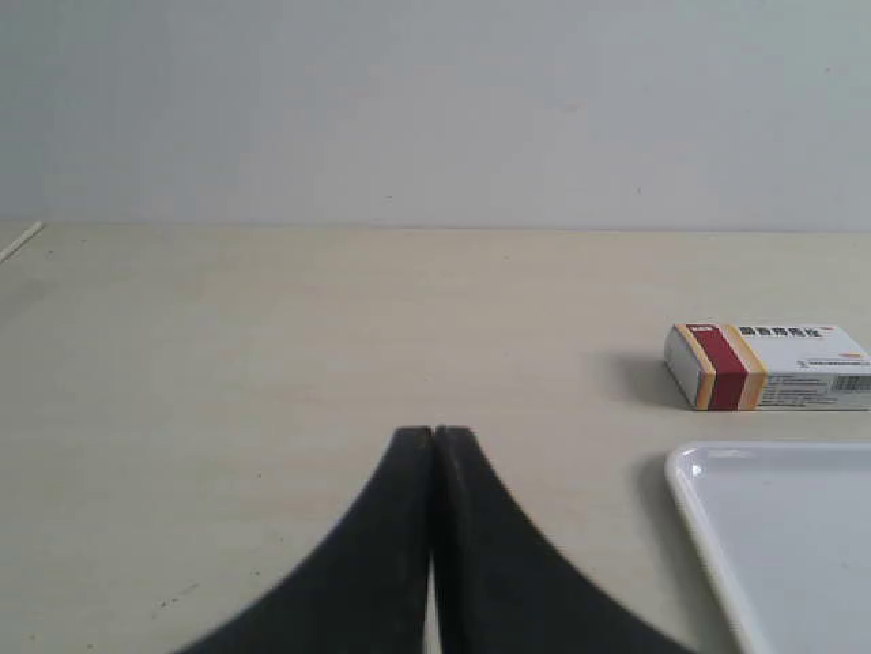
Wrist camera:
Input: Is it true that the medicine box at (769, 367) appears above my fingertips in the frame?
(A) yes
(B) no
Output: (A)
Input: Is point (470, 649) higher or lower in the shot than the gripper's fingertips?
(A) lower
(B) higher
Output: (A)
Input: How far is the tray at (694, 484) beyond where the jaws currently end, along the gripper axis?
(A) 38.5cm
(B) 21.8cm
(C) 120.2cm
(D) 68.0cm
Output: (B)
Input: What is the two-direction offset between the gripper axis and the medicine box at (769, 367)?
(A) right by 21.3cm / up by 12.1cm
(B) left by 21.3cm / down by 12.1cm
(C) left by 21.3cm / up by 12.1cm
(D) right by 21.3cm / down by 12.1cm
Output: (D)
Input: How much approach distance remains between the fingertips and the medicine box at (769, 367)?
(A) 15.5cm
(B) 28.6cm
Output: (B)
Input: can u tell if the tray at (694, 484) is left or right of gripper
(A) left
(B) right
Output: (B)
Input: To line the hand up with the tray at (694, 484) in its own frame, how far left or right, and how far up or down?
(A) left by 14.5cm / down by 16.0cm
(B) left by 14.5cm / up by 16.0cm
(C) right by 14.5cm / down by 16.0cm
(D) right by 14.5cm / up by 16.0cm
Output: (C)
